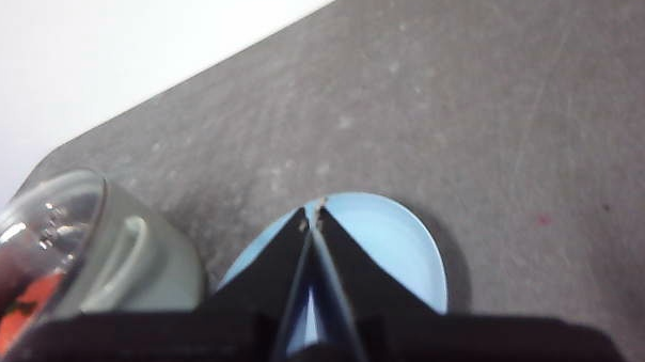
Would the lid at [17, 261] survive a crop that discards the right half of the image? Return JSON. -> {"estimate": "yes"}
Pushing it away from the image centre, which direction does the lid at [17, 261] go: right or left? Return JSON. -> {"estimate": "left"}
